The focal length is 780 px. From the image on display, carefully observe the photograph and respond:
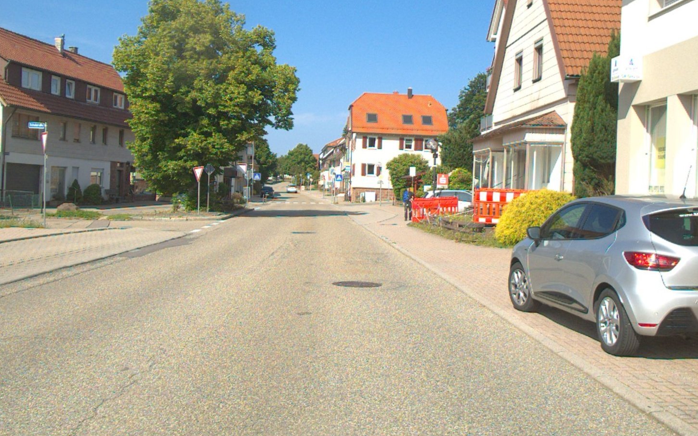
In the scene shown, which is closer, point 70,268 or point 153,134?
point 70,268

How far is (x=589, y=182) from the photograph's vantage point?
20614mm

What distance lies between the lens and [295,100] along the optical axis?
42.8 m

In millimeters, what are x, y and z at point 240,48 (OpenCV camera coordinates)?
(-6240, -9256, 44124)

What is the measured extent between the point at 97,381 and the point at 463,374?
9.88 feet

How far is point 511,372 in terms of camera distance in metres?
6.82

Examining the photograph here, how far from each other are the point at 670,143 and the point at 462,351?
871cm

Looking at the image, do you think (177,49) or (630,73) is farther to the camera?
(177,49)

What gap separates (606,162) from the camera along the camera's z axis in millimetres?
20084

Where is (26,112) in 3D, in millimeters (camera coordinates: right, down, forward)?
(-18951, -5918, 45050)

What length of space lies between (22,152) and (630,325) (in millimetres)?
43688

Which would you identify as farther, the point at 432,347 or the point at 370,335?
the point at 370,335

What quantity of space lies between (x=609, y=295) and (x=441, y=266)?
8.08m

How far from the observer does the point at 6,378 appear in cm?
621

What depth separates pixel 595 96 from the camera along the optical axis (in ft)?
66.2

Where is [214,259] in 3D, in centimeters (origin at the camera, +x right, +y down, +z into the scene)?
(-293, 87, 1693)

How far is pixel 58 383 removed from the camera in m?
6.07

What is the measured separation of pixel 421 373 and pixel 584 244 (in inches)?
105

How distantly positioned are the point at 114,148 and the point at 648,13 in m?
47.5

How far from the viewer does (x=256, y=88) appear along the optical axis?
43.6 m

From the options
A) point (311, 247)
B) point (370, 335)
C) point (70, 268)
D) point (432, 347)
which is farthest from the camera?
point (311, 247)

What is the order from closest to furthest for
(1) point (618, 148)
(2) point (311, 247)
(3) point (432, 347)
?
(3) point (432, 347)
(1) point (618, 148)
(2) point (311, 247)

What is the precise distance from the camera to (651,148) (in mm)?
16026
